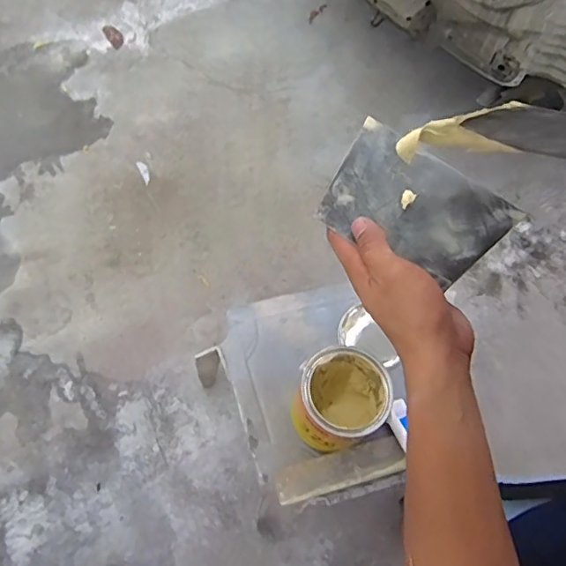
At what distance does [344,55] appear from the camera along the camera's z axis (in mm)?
2221

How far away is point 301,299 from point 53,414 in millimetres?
812

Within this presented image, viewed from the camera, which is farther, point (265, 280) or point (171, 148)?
point (171, 148)

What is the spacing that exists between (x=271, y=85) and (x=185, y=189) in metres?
0.590

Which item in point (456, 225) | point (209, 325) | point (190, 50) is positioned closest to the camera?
point (456, 225)

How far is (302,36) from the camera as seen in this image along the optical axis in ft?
7.349

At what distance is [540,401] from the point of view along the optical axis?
61.65 inches

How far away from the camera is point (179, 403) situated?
1504 mm

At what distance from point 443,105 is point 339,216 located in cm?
196.6

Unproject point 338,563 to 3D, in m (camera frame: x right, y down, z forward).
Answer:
(0.137, 0.698, 1.324)

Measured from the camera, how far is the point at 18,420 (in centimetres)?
146.3

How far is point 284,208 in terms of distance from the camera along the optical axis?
1.827m

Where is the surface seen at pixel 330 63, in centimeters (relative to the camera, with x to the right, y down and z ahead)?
(19.5, -90.8, 219.8)

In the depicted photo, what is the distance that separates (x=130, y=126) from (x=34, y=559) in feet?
4.716

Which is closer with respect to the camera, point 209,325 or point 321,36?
point 209,325

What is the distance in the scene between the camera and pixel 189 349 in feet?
5.159

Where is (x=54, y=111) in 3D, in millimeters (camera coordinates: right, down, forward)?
(-864, -648, 2011)

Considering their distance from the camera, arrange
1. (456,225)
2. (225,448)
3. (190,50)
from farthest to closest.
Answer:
1. (190,50)
2. (225,448)
3. (456,225)

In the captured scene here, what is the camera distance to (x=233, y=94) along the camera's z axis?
209.4cm

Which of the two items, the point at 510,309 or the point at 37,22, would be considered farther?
the point at 37,22

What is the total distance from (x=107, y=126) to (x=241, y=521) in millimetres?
1462

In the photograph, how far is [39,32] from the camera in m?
2.213

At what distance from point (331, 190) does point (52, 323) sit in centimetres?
138.2
